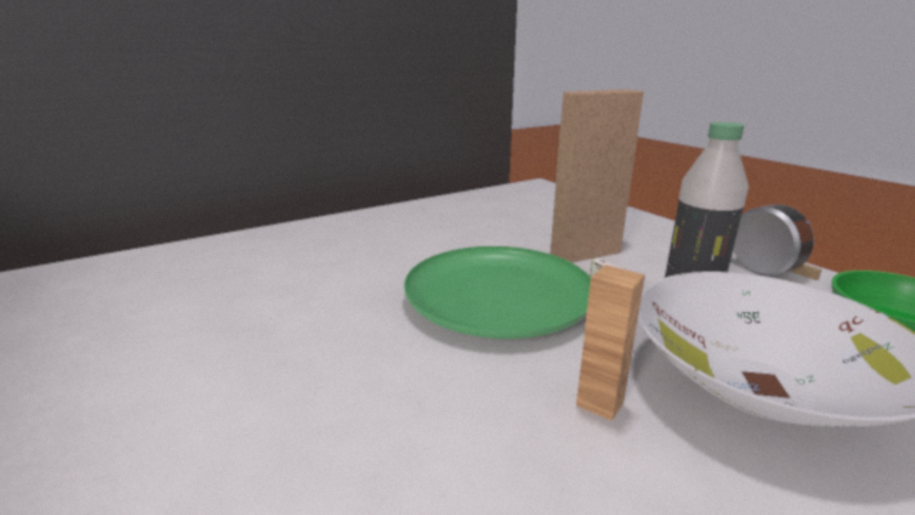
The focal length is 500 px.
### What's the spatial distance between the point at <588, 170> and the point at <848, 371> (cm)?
32.5 cm

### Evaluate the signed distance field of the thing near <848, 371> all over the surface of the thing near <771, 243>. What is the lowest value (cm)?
12.9 cm

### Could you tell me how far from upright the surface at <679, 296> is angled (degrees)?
45°

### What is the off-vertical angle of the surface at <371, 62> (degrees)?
0°

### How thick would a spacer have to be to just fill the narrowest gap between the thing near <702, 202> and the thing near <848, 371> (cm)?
2.1 cm

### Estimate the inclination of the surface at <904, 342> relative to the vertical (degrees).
38°

